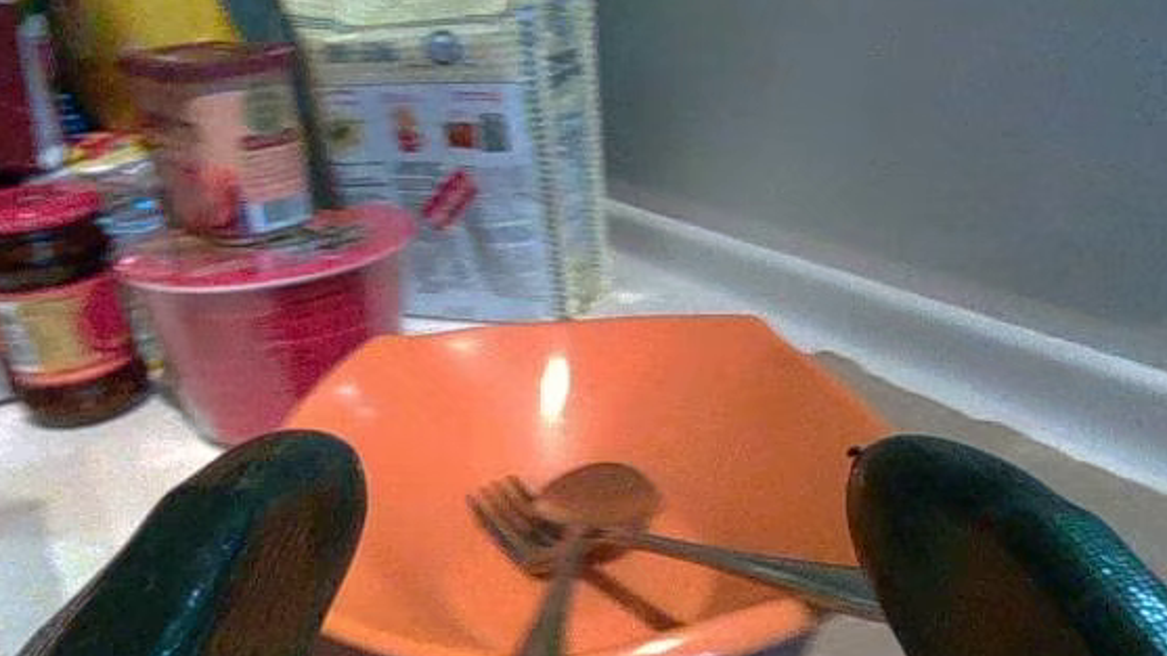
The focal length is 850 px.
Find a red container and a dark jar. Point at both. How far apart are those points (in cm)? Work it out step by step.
Red container: pixel (254, 321), depth: about 35.2 cm
Dark jar: pixel (40, 246), depth: about 38.3 cm
Difference across the image: about 11.5 cm
Depth difference = 38.3 - 35.2 = 3.1 cm
Distance = sqrt(difference across the image^2 + depth difference^2) = sqrt(11.5^2 + 3.1^2) = 11.9 cm
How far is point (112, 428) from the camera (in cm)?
41.9
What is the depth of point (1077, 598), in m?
0.067
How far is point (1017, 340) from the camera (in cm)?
37.4
